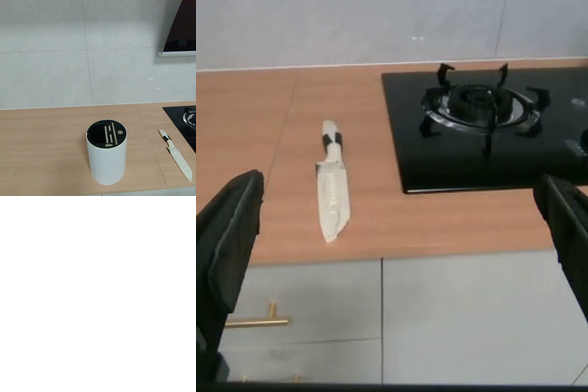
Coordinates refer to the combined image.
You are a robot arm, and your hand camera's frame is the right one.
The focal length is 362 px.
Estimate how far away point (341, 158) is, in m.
0.517
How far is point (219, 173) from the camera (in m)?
0.514
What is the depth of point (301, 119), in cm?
61.4
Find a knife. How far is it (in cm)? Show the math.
Pixel: (334, 192)
Edges: (317, 182), (347, 180)
Span in pixels = √((347 - 317)² + (182 - 180)²) = 30 px
Real span ≈ 3.9 cm
Depth = focal length · real span / span in pixels = 362 · 3.9 / 30 = 47.1 cm
